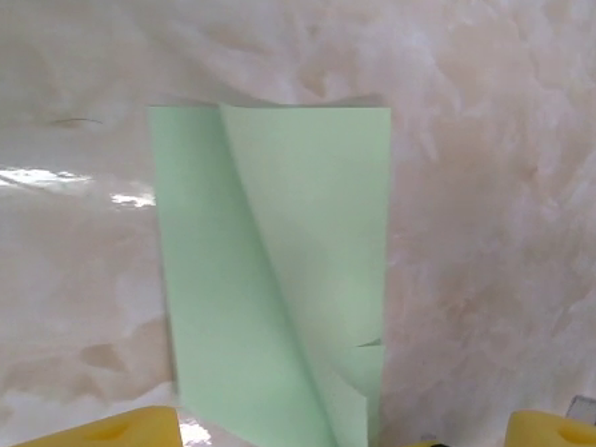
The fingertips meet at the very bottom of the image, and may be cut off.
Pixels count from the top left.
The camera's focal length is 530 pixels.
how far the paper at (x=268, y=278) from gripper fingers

Distance is 10.4 centimetres.

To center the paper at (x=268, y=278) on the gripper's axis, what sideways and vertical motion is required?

Go 2.7 centimetres left and 2.4 centimetres down.

